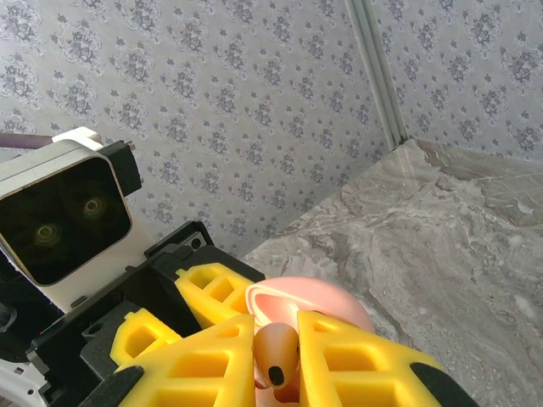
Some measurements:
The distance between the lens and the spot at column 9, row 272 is 18 cm.
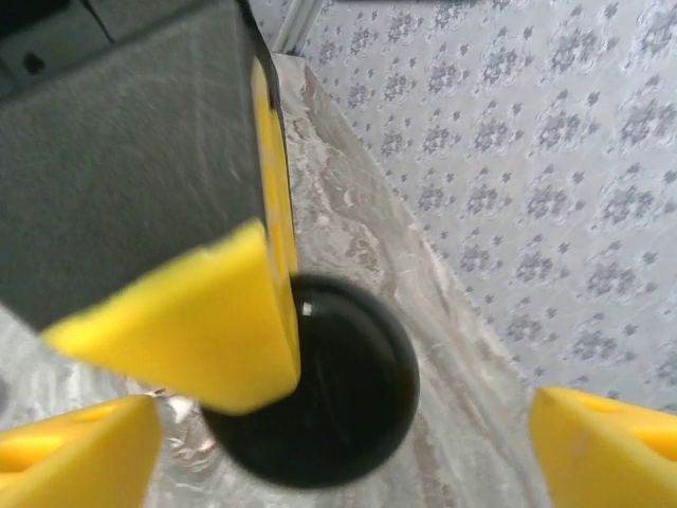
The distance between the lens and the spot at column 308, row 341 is 8 cm.
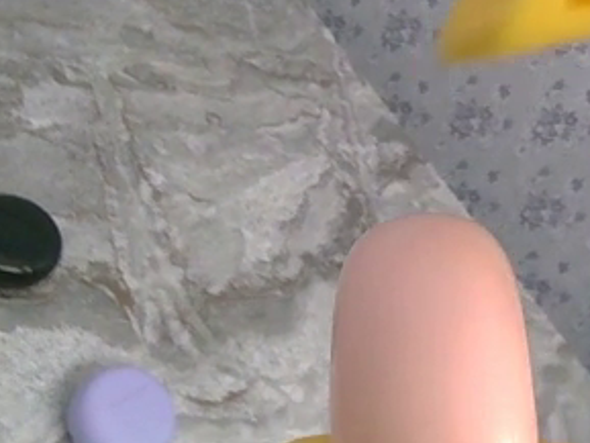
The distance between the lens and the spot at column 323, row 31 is 77 cm.
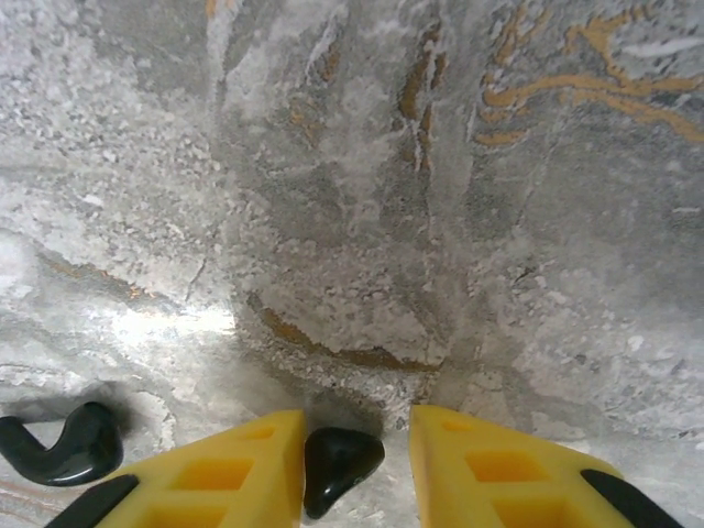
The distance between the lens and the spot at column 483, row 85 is 6 cm.
